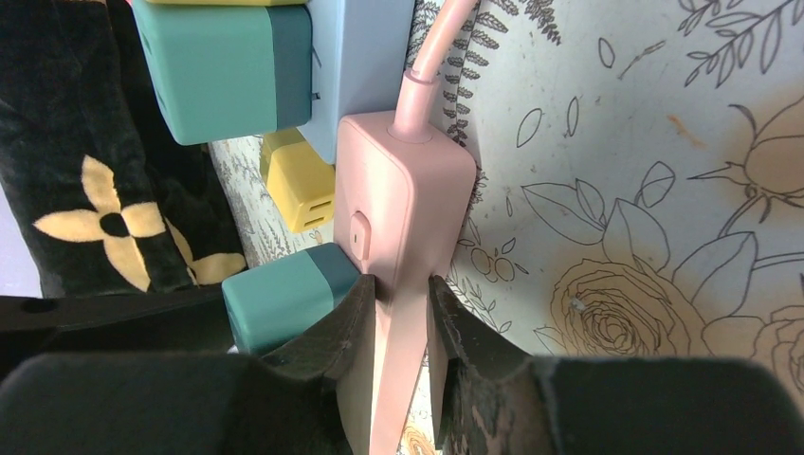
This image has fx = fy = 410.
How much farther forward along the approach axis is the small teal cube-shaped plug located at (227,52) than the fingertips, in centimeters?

Approximately 3.3 cm.

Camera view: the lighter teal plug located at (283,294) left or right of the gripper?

My answer: left.

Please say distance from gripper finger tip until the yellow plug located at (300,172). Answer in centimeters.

I'd put it at 8.7 cm.

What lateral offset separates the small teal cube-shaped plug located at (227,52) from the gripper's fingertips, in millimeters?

For the small teal cube-shaped plug located at (227,52): 51 mm left.

